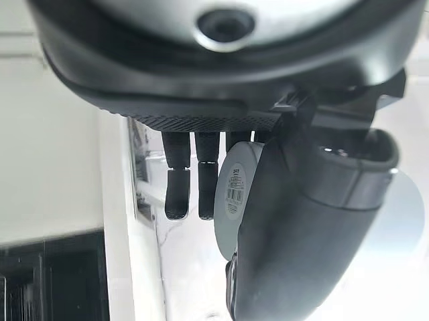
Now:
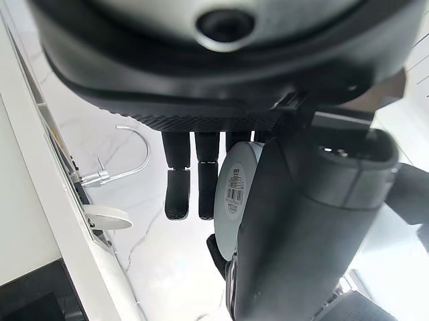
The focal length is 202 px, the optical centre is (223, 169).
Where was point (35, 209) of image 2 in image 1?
[99, 179]
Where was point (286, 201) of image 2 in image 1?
on the gripper
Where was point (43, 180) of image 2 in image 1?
[111, 156]
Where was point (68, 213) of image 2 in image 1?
[122, 190]
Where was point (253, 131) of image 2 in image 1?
on the gripper
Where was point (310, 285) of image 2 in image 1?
moved
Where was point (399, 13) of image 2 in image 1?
on the gripper
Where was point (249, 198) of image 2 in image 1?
on the gripper
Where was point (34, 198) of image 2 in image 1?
[101, 169]
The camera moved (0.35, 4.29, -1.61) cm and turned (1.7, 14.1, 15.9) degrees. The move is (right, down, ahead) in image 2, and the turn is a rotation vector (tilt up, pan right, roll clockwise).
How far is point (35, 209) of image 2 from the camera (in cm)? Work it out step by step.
Match in image 1: (99, 179)
Lens distortion: small
Corrected for the turn = (99, 179) rotated by (-1.7, -14.1, -15.9) degrees = (27, 237)
Parallax in y = 237 - 209 = 28 px
Pixels from centre = 237 - 169 = 68 px
Depth = (focal length * move down - pixels from centre * move ahead) / parallax = (202 * 4.29 - 68 * (-1.61)) / 28 = (866.58 - (-109.48)) / 28 = 976.06 / 28 = 34.9 cm
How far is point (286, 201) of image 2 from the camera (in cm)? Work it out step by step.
Match in image 1: it moves with the camera, so can't triangulate
Depth by eye ~ 6.3 cm
